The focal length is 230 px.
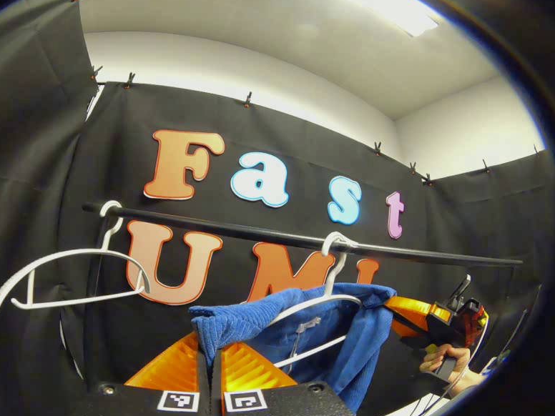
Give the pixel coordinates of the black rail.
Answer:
(256, 231)

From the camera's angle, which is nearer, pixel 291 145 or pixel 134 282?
pixel 134 282

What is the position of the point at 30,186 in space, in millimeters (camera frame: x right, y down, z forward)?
(-690, -91, 361)

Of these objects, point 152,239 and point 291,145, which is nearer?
point 152,239

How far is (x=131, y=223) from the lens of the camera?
61.0cm

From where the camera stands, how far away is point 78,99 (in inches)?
20.66

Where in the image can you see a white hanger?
[329,286]

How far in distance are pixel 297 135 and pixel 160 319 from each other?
992 millimetres

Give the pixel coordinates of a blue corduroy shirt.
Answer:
(320,333)

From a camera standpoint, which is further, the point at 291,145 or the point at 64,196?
the point at 291,145

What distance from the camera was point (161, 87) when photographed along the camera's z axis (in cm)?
78.6

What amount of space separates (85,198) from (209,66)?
94.7 centimetres

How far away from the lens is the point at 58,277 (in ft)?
1.598

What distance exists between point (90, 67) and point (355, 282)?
4.991ft

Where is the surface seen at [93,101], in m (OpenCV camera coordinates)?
(-0.741, -0.562, 0.648)

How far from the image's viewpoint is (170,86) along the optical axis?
81.5cm

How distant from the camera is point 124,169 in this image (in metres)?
0.648

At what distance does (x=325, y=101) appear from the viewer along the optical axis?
122.2 centimetres

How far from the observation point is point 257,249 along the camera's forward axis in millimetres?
748

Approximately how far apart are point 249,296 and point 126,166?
0.671m
